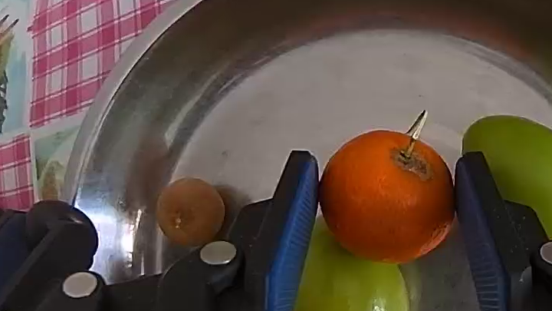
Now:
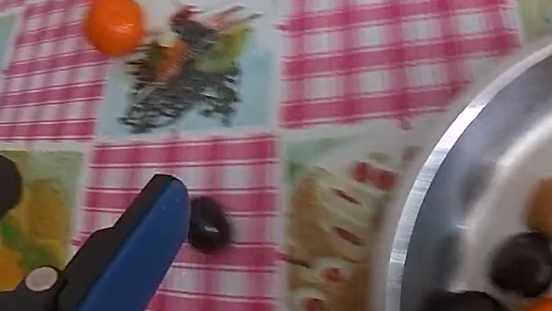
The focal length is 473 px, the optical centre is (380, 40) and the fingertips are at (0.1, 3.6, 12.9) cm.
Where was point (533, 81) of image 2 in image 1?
[188, 44]
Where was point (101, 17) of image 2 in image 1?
out of view
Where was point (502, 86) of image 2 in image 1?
[140, 58]
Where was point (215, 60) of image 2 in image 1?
out of view
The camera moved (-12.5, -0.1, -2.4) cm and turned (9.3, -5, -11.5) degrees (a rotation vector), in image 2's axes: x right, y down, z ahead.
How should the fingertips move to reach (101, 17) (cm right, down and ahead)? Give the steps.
In image 1: out of view, so can't triangulate
Depth ≈ 24.6 cm
Right of the camera ≈ -16.6 cm
Down from the camera ≈ -1.4 cm
From the fingertips = (right, down, depth) - fingertips = (-16.6, -1.4, 24.6) - (0.1, 3.6, 12.9) = (-16.7, -5.0, 11.7) cm
Between the fingers? no
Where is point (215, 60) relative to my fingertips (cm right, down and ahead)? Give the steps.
In image 1: out of view, so can't triangulate
Depth ≈ 25.6 cm
Right of the camera ≈ -9.4 cm
Down from the camera ≈ 1.1 cm
From the fingertips = (right, down, depth) - fingertips = (-9.4, 1.1, 25.6) - (0.1, 3.6, 12.9) = (-9.5, -2.5, 12.7) cm
Between the fingers? no
